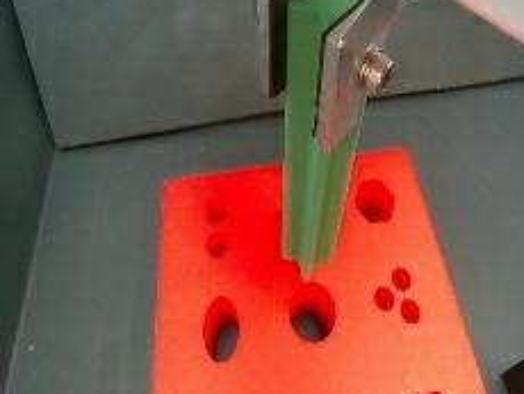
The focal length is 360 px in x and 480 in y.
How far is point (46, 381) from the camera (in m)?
0.291
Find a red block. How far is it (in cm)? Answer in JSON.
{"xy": [393, 374], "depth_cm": 25.1}
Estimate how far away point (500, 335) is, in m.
0.313
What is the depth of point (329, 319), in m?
0.289
